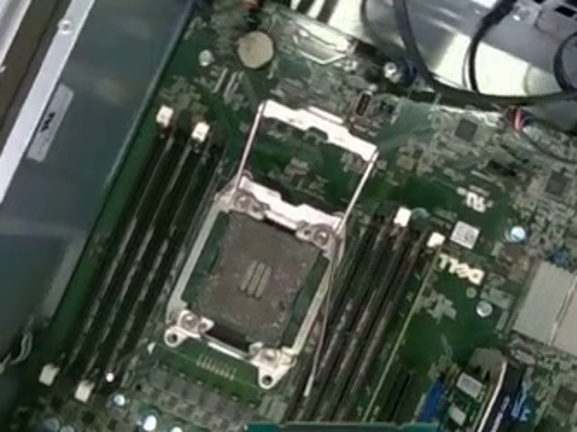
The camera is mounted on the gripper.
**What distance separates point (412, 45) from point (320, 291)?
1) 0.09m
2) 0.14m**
2

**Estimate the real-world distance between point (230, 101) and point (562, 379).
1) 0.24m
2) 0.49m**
1

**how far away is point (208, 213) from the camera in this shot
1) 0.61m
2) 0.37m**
2

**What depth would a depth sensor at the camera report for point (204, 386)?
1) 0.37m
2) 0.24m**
1

